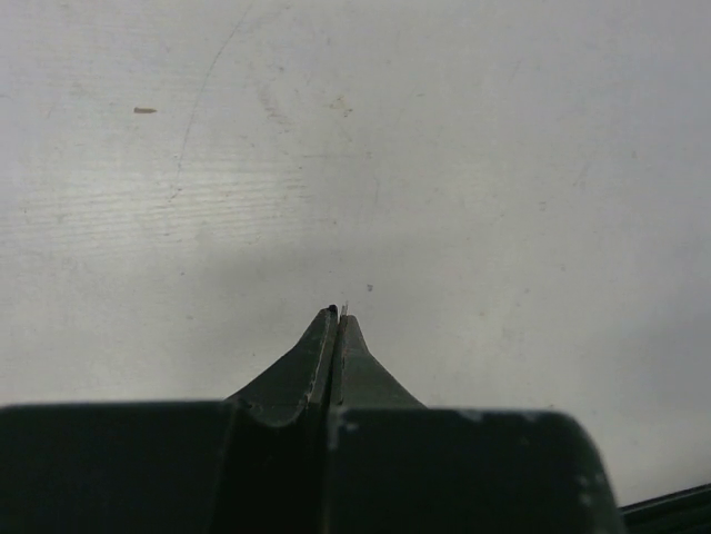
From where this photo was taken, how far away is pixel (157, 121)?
approximately 272 mm

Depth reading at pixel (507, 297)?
approximately 344 mm

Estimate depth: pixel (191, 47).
approximately 274 mm

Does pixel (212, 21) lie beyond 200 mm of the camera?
yes

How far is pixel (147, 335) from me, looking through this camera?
approximately 279 mm

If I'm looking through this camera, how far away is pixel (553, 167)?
approximately 346 mm

